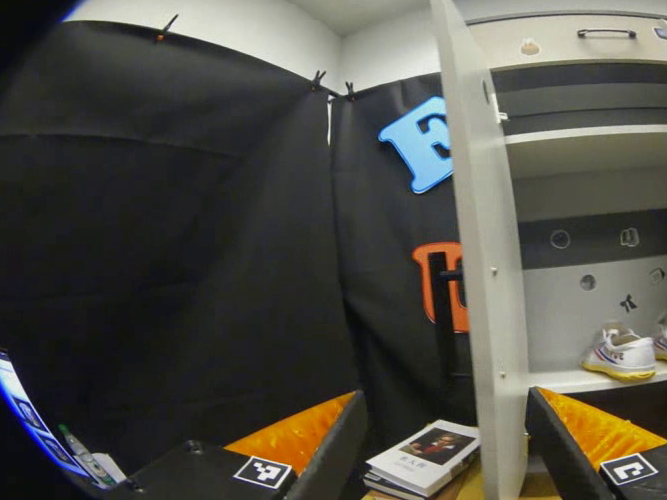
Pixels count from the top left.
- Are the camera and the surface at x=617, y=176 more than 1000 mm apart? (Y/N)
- N
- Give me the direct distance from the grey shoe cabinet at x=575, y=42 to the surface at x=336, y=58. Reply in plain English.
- The surface at x=336, y=58 lies at a distance from the grey shoe cabinet at x=575, y=42 of about 1572 mm.
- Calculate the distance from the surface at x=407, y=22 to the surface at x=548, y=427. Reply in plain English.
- Going straight from the surface at x=407, y=22 to the surface at x=548, y=427 covers 1990 mm.
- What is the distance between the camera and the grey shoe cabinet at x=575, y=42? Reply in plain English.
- Judging by eye, the grey shoe cabinet at x=575, y=42 is 299 mm from the camera.
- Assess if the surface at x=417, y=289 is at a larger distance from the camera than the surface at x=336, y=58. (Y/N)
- N
